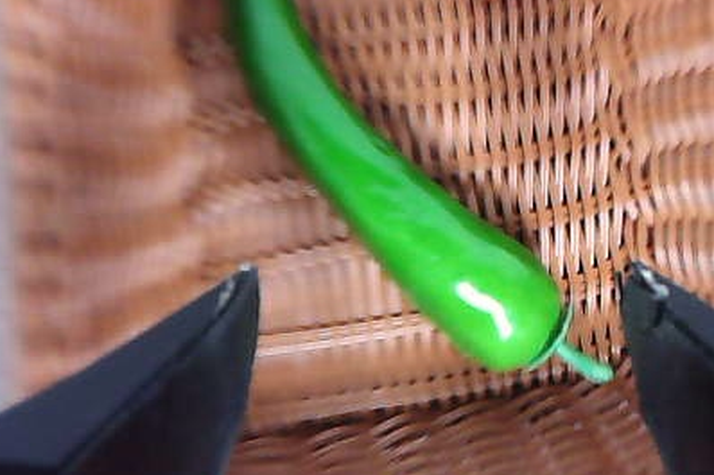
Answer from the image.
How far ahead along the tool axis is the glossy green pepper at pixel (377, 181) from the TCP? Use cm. 8.3 cm
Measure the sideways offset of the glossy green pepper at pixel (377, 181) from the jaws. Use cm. 1.8 cm to the left
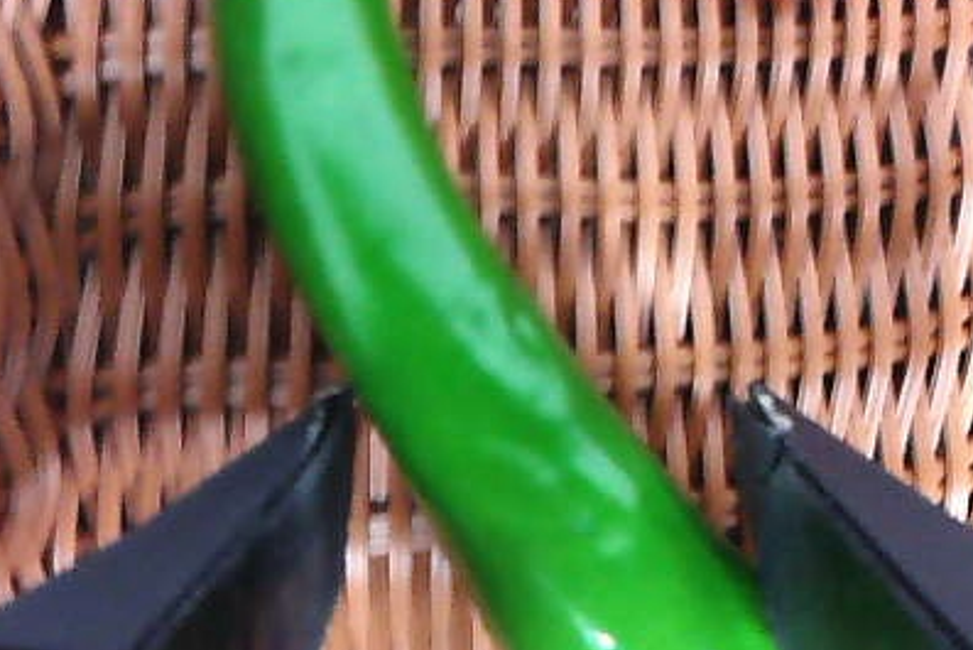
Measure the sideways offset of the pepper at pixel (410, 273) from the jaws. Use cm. 1.5 cm to the left
